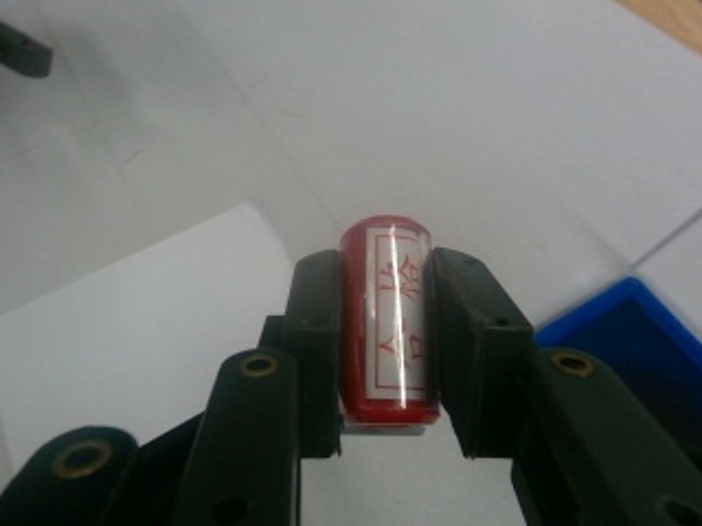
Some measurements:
Which one is closer up, the spot at (253, 191) or the red cylindrical stamp at (385, 318)?
A: the spot at (253, 191)
B: the red cylindrical stamp at (385, 318)
B
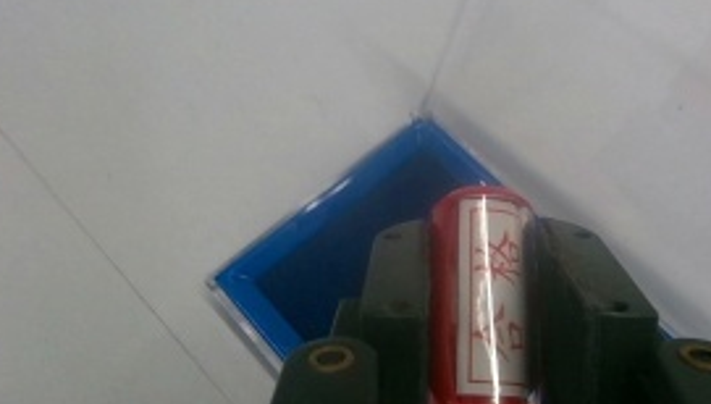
Which one is closer up, the blue ink pad box at (310, 271) or the red cylinder stamp at (481, 316)?
A: the blue ink pad box
B: the red cylinder stamp
B
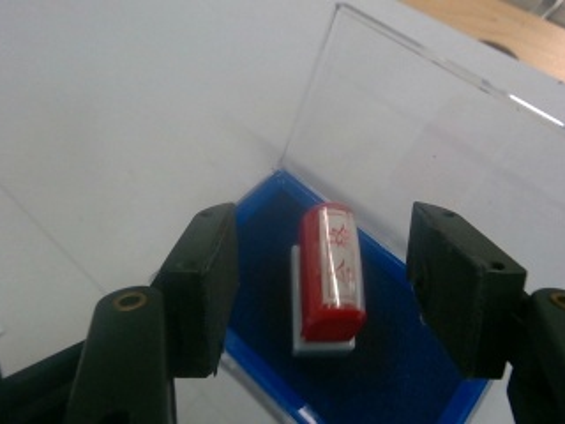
Which one is closer up, the spot at (271, 278) or the red stamp at (331, 269)?
A: the red stamp at (331, 269)
B: the spot at (271, 278)
A
